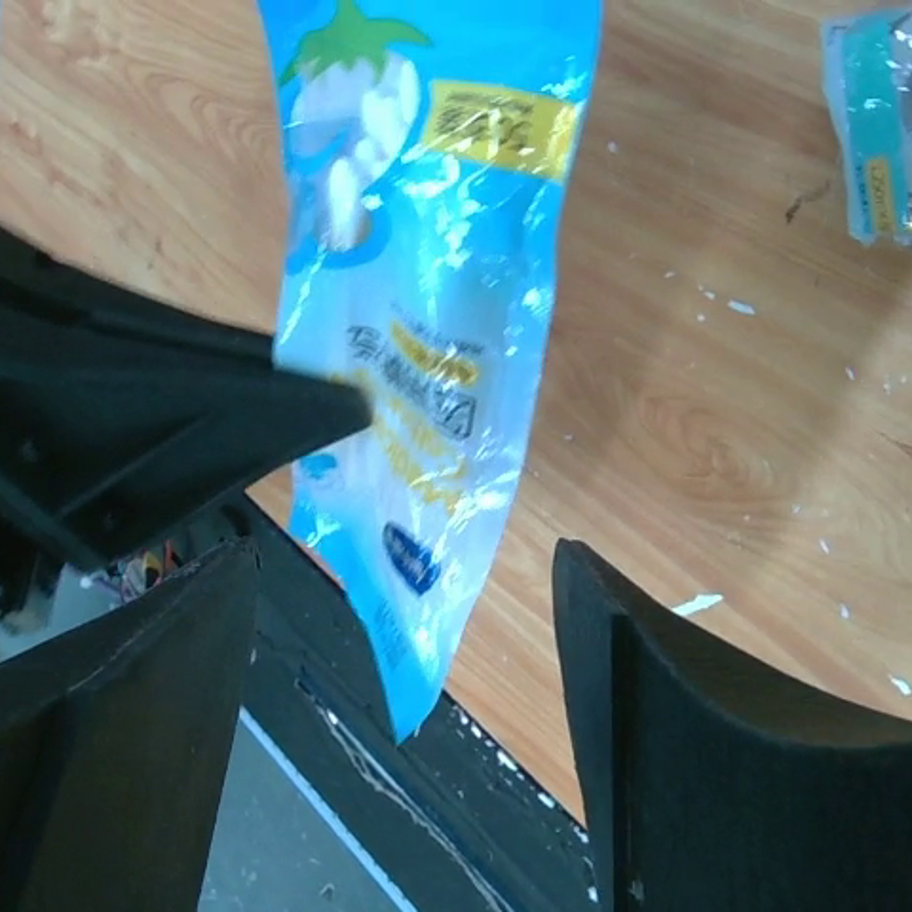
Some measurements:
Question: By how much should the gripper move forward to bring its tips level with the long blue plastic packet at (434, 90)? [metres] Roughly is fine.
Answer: Looks like 0.07 m.

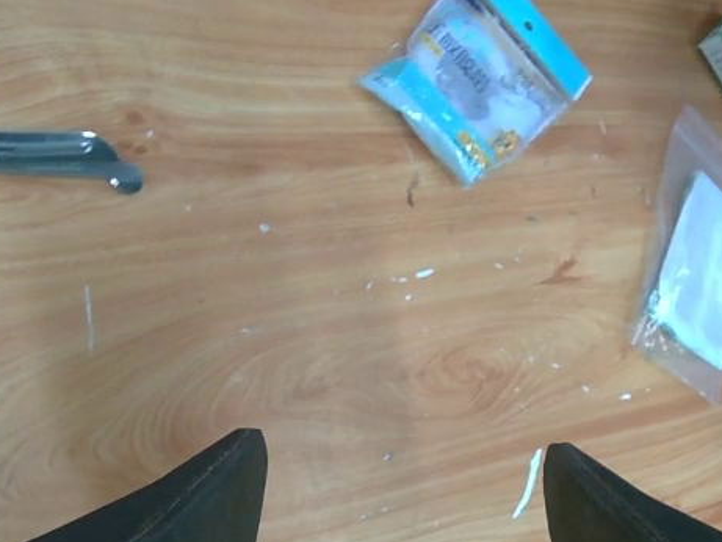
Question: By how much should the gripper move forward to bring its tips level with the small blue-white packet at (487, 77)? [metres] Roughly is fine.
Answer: Looks like 0.20 m.

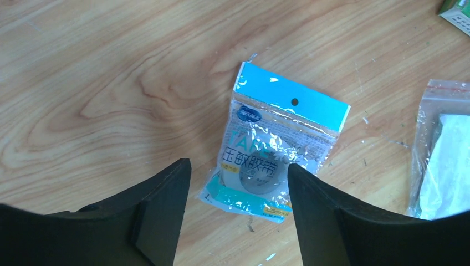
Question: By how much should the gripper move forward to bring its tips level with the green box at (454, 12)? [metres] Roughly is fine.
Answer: Looks like 0.08 m.

